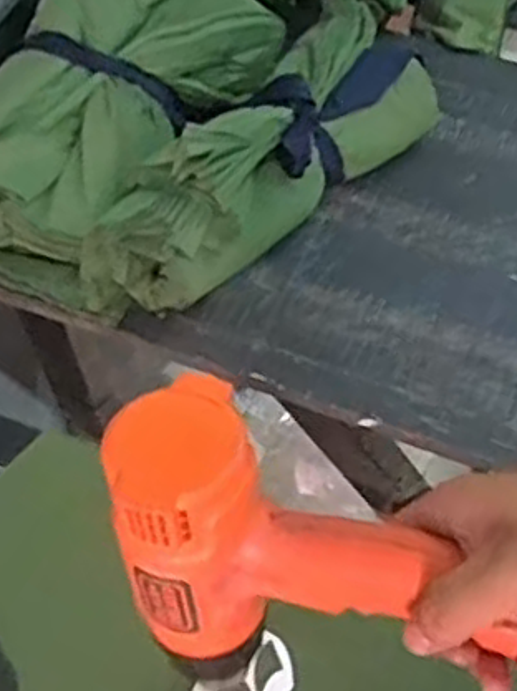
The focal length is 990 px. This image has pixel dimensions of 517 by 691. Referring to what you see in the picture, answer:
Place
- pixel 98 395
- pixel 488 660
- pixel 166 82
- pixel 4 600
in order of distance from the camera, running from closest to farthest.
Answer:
pixel 488 660, pixel 4 600, pixel 166 82, pixel 98 395

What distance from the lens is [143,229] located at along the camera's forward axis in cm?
66.5

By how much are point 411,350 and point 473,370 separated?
45mm

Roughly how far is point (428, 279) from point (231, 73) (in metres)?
0.243

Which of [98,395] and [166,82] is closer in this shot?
[166,82]

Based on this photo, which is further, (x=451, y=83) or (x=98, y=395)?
(x=98, y=395)

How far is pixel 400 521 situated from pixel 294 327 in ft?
1.022

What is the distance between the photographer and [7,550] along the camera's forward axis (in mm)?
631

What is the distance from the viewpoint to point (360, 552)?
41.2cm

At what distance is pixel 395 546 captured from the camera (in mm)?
406

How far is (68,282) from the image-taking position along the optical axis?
0.717 metres

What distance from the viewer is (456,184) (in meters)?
0.786

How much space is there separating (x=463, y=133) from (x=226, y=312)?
10.33 inches

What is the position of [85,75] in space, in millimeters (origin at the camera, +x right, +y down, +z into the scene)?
(-136, -212, 773)

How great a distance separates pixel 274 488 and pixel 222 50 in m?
0.776

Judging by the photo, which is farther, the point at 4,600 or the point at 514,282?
the point at 514,282

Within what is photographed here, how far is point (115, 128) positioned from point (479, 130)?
0.984 feet

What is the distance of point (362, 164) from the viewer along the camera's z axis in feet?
2.537

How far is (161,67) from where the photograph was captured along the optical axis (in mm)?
775

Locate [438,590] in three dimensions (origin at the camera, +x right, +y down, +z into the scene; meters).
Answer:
(0.069, 0.094, 0.380)

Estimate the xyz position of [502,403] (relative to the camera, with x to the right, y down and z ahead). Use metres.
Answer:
(0.168, 0.040, 0.671)

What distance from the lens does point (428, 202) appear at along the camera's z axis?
2.536 ft

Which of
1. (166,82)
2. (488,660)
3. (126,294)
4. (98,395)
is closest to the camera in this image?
(488,660)
